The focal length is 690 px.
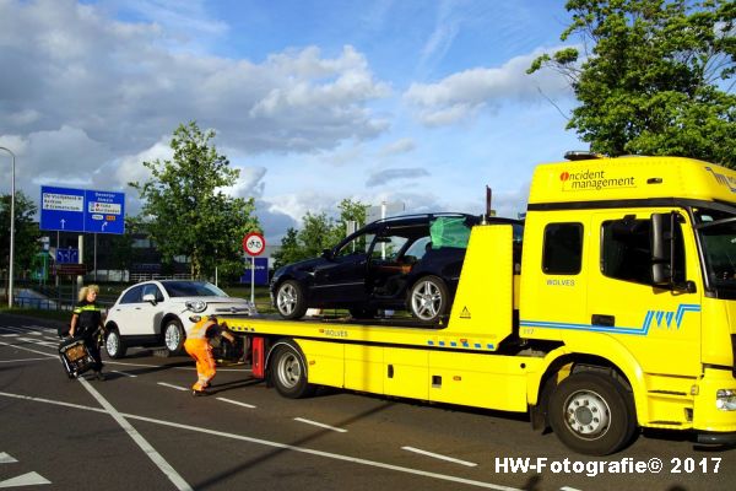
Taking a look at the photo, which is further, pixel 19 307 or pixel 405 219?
pixel 19 307

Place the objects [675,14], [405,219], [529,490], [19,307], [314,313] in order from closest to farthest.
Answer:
[529,490]
[405,219]
[314,313]
[675,14]
[19,307]

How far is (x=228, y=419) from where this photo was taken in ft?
28.8

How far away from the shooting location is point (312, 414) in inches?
361

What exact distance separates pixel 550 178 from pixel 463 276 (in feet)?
5.11

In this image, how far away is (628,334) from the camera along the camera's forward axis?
22.3ft

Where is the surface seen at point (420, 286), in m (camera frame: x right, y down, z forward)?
(0.69, 0.54, 9.12)

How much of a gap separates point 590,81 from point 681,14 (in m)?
2.80

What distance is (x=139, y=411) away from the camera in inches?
365

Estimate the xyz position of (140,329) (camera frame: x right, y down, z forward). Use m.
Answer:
(-4.88, 1.80, 14.80)

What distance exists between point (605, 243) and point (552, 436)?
2.37 metres

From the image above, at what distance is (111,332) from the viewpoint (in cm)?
1588

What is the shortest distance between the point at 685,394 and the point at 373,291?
187 inches

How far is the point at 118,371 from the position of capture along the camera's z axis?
13.7 m

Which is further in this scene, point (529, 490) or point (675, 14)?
point (675, 14)

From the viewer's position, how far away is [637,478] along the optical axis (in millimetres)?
6199

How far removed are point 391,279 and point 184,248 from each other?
16490 millimetres

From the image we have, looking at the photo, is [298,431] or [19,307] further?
[19,307]

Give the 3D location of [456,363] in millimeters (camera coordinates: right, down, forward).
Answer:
(1046, 1392, 8117)

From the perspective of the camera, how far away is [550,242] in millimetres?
7441

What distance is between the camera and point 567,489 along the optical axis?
19.3 feet

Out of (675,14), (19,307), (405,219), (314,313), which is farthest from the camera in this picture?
(19,307)

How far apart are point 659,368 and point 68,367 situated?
979cm
